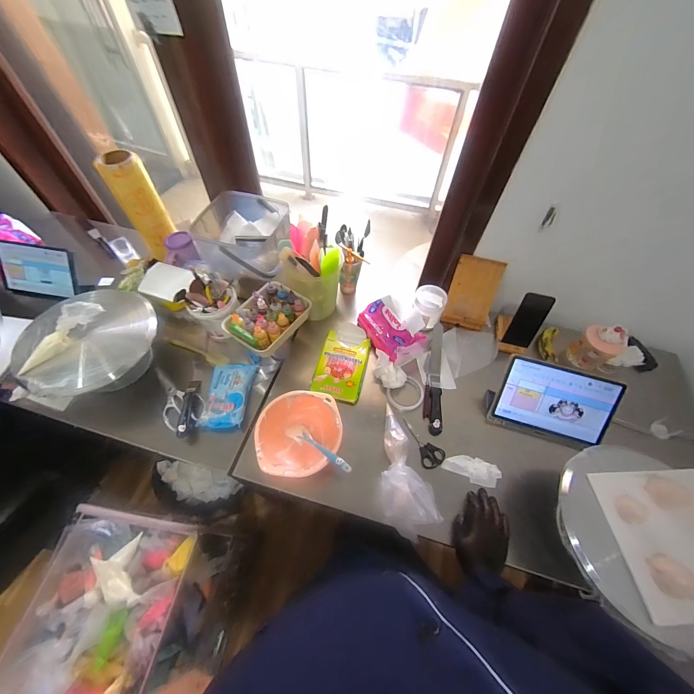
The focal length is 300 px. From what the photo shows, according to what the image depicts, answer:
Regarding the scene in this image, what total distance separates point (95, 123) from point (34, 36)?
0.256m

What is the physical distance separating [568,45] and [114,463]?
1.635m

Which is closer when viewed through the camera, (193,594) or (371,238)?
(193,594)

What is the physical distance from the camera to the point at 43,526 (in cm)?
78.2

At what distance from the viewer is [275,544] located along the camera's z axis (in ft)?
3.823

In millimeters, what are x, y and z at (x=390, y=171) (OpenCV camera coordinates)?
(305, -1237, 2106)

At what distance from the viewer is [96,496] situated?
103.9 cm

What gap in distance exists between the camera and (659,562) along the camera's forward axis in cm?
47.2

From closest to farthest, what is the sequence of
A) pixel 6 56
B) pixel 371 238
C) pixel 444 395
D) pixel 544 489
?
pixel 544 489, pixel 444 395, pixel 6 56, pixel 371 238

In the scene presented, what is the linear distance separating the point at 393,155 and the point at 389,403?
6.372 ft

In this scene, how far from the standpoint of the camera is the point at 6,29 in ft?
2.797

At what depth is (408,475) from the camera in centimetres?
61.0

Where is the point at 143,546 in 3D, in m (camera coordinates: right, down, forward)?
(-0.432, 0.423, 0.634)

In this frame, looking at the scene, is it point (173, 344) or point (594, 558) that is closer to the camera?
point (594, 558)

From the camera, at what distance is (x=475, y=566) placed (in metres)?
0.564

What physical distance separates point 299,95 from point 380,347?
75.56 inches

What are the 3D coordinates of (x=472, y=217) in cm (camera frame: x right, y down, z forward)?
(31.4, -32.4, 74.9)

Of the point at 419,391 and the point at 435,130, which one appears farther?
the point at 435,130

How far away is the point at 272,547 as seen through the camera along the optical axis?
1160mm

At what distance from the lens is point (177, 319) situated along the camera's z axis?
906 mm

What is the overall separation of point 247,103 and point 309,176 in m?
0.548

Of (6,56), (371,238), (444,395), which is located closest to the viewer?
(444,395)

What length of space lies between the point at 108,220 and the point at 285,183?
129.6cm
